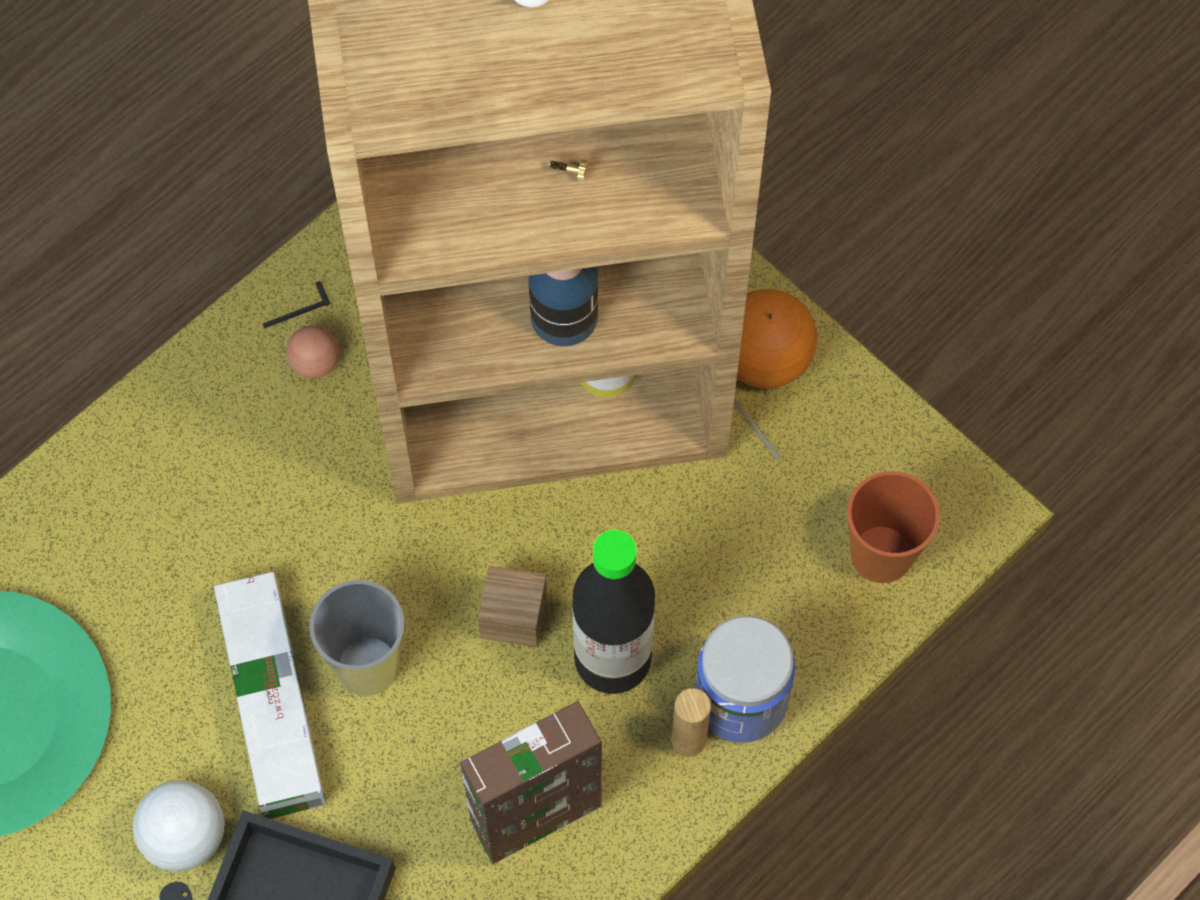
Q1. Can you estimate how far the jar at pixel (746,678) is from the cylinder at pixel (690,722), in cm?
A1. 5 centimeters

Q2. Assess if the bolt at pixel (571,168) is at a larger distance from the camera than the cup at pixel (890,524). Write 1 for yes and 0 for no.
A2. 0

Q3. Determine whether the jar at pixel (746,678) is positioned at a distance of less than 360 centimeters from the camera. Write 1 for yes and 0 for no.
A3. 1

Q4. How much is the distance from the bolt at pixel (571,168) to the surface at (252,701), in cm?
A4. 50 centimeters

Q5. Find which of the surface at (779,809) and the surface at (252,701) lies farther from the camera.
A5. The surface at (779,809)

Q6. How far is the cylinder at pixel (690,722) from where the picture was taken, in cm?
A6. 183 centimeters

